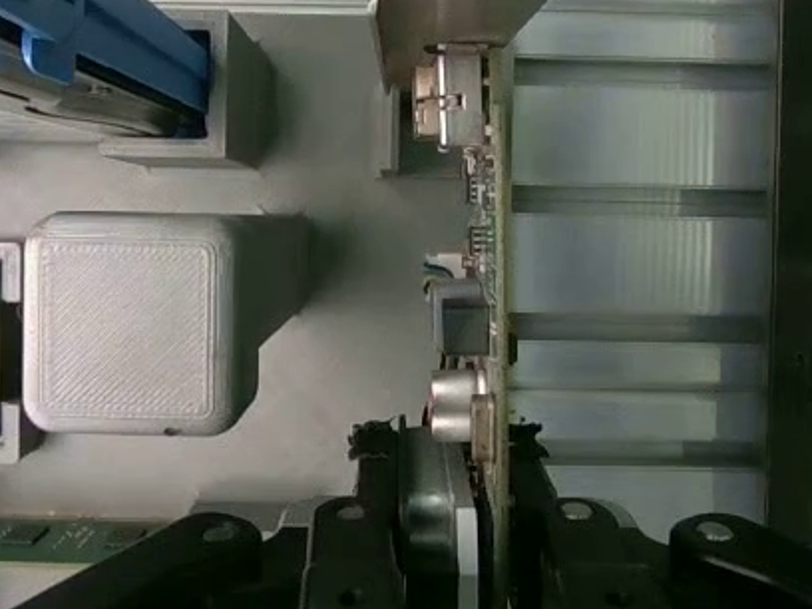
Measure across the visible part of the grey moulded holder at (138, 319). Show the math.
Actual size ≈ 2.8 cm
Opposite edges: (167, 213), (167, 434)
Apparent size = 434 − 213 = 221 px
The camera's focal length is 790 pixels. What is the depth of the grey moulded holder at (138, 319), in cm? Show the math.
Distance from the camera = focal length × actual size ÷ apparent size = 790 × 2.8 ÷ 221 = 10.0 cm
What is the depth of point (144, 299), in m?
0.099
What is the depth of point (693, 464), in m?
0.242
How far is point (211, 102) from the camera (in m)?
0.199
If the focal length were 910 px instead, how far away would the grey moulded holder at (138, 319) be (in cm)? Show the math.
Distance from the camera = focal length × actual size ÷ apparent size = 910 × 2.8 ÷ 221 = 11.5 cm
